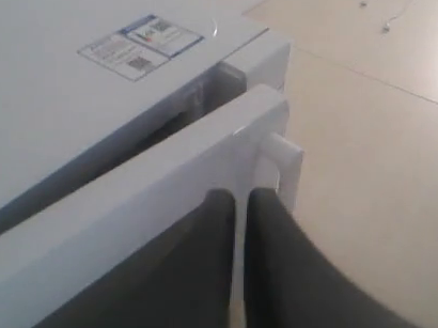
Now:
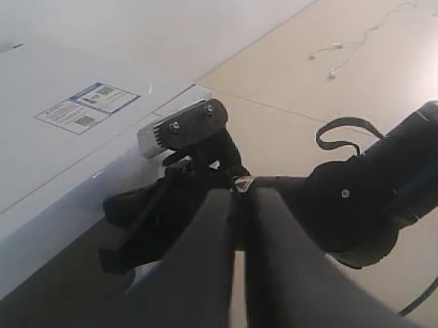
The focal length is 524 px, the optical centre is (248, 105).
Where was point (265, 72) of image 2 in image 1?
[311, 15]
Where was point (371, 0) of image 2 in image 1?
out of view
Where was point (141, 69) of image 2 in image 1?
[202, 3]
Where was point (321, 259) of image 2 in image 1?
on the gripper
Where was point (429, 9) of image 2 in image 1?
out of view
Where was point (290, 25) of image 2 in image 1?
out of view
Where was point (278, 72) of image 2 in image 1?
[326, 17]
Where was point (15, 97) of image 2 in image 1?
[51, 23]
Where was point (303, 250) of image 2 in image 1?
on the gripper
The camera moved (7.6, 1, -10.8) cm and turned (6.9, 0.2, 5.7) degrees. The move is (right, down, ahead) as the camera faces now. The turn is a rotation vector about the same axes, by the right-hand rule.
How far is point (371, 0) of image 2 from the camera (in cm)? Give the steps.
In image 1: out of view, so can't triangulate
Estimated depth ≈ 161.9 cm
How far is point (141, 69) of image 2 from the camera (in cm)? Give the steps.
In image 1: (202, 3)
Lens distortion: small
Corrected for the turn = (202, 3) rotated by (-6.9, -0.2, -5.7) degrees = (194, 72)
Disparity in x = 194 - 141 = 53 px
Pixels from centre = 194 - 248 = -54 px
Depth = (focal length * move right - pixels from centre * move ahead) / disparity = (524 * 7.6 - (-54) * (-10.8)) / 53 = (3982.4 - 583.2) / 53 = 3399.2 / 53 = 64.1 cm
